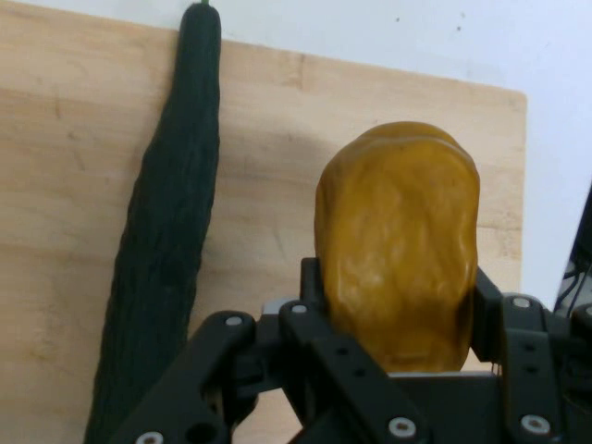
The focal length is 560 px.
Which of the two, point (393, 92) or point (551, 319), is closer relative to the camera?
point (551, 319)

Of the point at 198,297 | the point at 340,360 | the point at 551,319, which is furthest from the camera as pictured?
the point at 198,297

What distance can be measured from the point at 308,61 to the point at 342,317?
171 mm

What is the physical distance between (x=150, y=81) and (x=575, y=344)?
22.1 centimetres

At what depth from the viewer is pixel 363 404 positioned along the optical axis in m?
0.099

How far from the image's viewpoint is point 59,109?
0.865ft

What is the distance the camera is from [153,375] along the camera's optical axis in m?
0.234

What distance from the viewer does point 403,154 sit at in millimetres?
163

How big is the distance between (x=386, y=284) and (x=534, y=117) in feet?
0.657

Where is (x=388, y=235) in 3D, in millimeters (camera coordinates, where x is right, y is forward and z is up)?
(27, 162, -4)

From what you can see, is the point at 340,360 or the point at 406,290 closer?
the point at 340,360

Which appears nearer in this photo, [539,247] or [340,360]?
[340,360]

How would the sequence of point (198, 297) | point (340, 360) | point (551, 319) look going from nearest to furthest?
1. point (340, 360)
2. point (551, 319)
3. point (198, 297)

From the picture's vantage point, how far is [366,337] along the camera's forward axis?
0.161 m

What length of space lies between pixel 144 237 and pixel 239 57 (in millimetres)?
105

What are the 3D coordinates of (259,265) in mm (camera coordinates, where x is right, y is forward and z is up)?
(-18, 264, -21)

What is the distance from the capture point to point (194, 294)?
0.252m

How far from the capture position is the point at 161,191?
251 millimetres

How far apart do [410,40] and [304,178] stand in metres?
0.100

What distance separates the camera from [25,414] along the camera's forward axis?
0.236 meters

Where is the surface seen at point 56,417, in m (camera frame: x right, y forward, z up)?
(-0.100, 0.237, -0.082)

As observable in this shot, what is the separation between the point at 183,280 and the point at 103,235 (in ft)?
0.145

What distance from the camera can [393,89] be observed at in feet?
0.956
